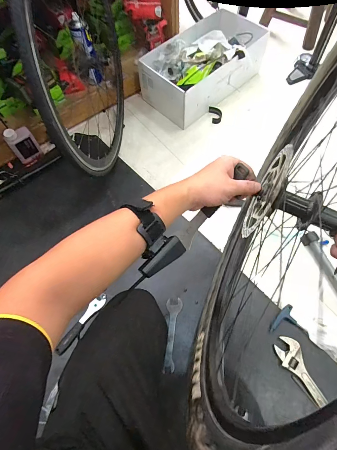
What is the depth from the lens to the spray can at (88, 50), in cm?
102.8
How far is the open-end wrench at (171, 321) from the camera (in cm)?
78.0
